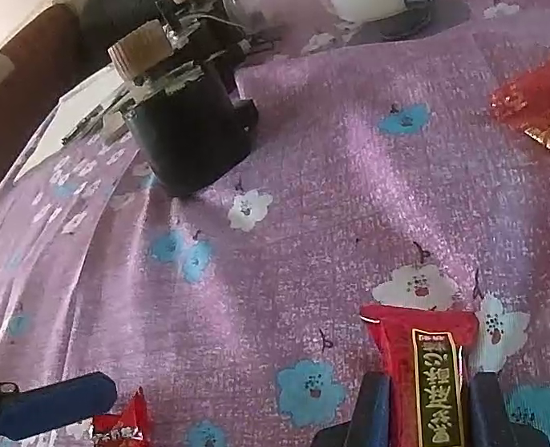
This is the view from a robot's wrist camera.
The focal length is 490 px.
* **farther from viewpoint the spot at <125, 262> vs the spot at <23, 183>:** spot at <23, 183>
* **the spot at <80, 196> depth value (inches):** 15
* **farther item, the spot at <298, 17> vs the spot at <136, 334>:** spot at <298, 17>
